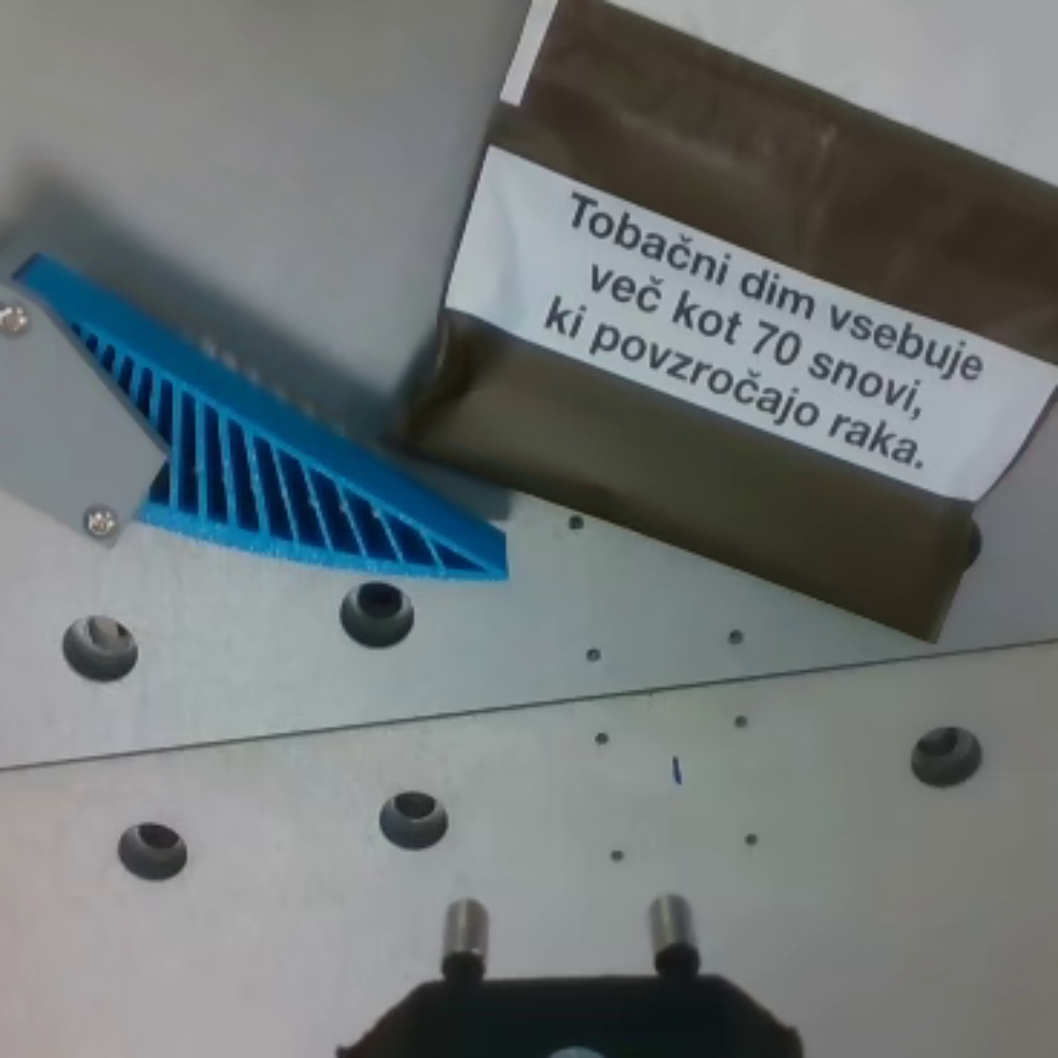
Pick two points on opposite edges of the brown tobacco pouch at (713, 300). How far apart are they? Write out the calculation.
Actual size ≈ 14.2 cm
Edge pixels: (466, 214), (1044, 415)
Size in pixels = √((1044 − 466)² + (415 − 214)²) = 612 px
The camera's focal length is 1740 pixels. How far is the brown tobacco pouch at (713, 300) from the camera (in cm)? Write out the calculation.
Distance = focal length × actual size / size in pixels = 1740 × 14.2 / 612 = 40.4 cm
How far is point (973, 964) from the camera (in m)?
0.492
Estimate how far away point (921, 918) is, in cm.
48.5
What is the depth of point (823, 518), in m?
0.413
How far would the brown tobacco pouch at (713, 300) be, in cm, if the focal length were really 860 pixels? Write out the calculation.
Distance = focal length × actual size / size in pixels = 860 × 14.2 / 612 = 20.0 cm
